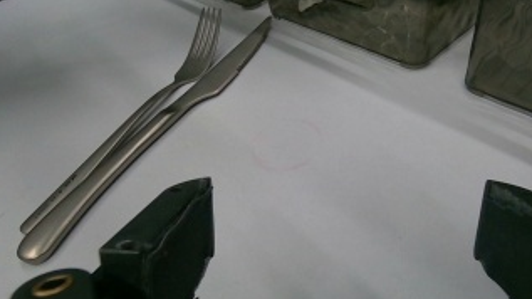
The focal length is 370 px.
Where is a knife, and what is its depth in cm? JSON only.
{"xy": [46, 236], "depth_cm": 18.1}
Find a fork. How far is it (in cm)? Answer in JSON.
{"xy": [198, 59], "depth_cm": 26.7}
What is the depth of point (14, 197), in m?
0.21
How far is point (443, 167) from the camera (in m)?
0.17
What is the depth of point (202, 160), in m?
0.20
